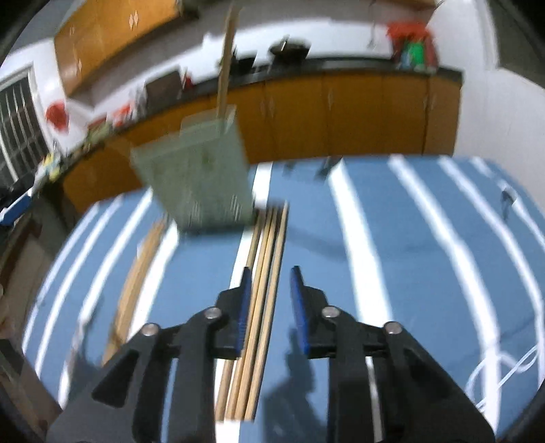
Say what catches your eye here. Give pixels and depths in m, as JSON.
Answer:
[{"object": "holder", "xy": [197, 180], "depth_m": 0.228}]

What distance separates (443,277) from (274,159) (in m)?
1.427

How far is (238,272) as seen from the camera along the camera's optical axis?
0.234m

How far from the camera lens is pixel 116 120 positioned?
1559mm

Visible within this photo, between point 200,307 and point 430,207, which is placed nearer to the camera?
point 200,307

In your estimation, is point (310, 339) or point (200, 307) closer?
point (310, 339)

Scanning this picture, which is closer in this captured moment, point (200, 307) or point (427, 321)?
point (427, 321)

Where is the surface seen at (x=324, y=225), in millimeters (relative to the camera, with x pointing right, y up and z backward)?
(69, -5, -262)

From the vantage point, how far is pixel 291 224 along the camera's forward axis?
0.905 feet

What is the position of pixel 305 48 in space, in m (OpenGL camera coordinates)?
(0.242, 1.206, -1.067)

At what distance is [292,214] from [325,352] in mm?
233

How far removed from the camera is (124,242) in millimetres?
318

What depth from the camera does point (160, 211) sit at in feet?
1.198

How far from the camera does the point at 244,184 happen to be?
0.810 ft

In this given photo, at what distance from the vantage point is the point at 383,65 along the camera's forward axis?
3.576 ft

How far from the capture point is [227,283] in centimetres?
22.5

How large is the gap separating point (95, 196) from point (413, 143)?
2641 mm

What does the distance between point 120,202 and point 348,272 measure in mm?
538
